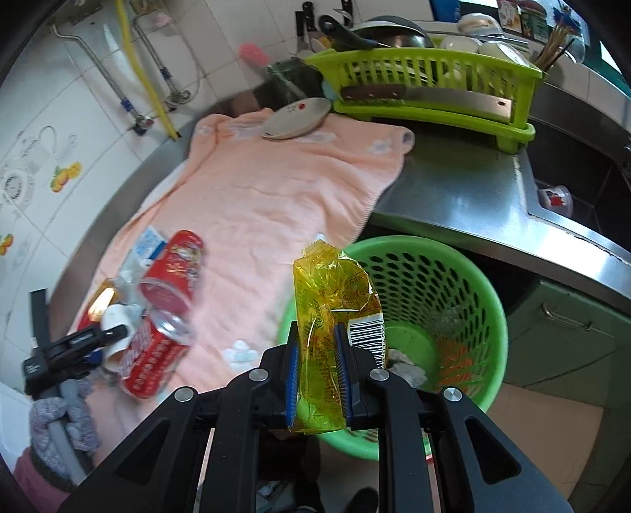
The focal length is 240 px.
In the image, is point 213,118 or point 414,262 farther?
point 213,118

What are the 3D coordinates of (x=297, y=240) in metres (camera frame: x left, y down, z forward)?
(0.021, -0.036, 0.310)

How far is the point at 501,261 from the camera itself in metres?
0.256

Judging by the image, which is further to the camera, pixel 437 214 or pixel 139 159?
pixel 139 159

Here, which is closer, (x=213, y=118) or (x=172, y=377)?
(x=172, y=377)

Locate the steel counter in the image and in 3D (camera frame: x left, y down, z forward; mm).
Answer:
(473,190), at (-227, -112, 279)

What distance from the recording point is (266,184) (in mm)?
401

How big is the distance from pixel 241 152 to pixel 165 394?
1.715 feet

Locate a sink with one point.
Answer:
[583,170]

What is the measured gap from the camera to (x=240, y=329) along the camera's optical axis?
0.265 meters

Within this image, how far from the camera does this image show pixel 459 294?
0.954 feet

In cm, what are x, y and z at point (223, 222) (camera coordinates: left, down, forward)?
(15.2, -7.7, 38.2)

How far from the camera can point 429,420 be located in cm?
6.2

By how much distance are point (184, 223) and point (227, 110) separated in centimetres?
45.6

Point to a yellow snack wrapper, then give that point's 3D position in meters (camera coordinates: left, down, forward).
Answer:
(335, 312), at (-0.011, 0.023, 0.126)

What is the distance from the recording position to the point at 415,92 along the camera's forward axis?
29.2cm

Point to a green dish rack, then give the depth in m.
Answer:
[426, 87], 0.274 m

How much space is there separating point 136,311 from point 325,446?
845mm

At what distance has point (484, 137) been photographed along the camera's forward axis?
1.094 feet

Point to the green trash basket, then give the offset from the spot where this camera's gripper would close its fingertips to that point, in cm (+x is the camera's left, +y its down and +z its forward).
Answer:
(453, 284), offset (-19.1, -1.5, 16.6)

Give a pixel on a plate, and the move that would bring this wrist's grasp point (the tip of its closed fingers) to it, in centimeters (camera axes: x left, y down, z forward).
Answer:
(295,118), offset (4.8, -40.8, 39.0)

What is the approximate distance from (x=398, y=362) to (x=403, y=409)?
0.381m

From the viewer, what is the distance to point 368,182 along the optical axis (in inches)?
12.45
